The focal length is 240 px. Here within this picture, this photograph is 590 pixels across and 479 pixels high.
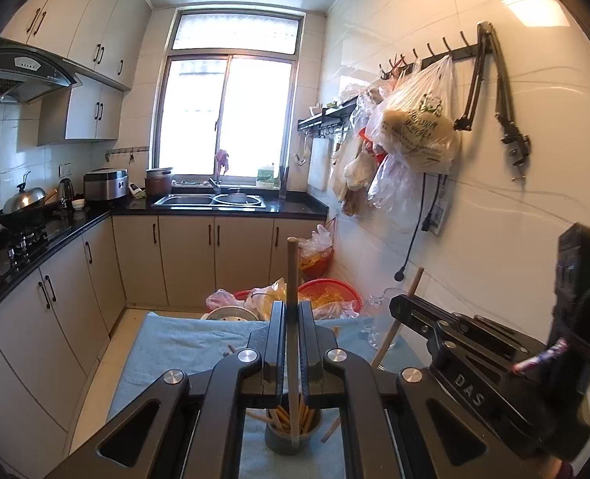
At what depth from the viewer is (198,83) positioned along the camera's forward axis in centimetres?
161.6

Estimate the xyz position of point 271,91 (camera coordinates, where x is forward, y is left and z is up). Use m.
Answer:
(1.761, 0.192, 1.262)

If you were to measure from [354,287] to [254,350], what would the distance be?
1.128 m

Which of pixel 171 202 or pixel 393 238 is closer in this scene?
pixel 393 238

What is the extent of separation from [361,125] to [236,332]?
0.821 m

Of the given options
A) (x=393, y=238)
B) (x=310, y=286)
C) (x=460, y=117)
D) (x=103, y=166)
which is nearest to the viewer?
(x=460, y=117)

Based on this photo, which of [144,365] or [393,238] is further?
[393,238]

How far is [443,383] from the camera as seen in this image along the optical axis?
8.1 cm

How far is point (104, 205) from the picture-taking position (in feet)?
3.958

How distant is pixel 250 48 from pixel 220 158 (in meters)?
1.094

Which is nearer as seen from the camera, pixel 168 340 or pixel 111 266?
pixel 168 340

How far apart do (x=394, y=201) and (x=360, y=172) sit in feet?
0.916

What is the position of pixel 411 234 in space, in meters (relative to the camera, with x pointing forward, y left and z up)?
(0.752, -0.397, 0.020)

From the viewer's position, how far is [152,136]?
63.00 inches

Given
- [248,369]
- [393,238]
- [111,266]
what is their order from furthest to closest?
[111,266] > [393,238] > [248,369]

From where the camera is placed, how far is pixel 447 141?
1.616 ft

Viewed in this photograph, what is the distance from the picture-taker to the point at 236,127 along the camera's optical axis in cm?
181.7

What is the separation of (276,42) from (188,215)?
170.1 cm

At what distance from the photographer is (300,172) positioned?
1918mm

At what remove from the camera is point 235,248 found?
59.06 inches

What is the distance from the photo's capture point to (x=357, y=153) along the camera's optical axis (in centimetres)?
98.1

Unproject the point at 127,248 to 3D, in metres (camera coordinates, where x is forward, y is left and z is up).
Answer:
(1.329, 1.113, -0.056)

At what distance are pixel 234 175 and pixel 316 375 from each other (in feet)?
6.694
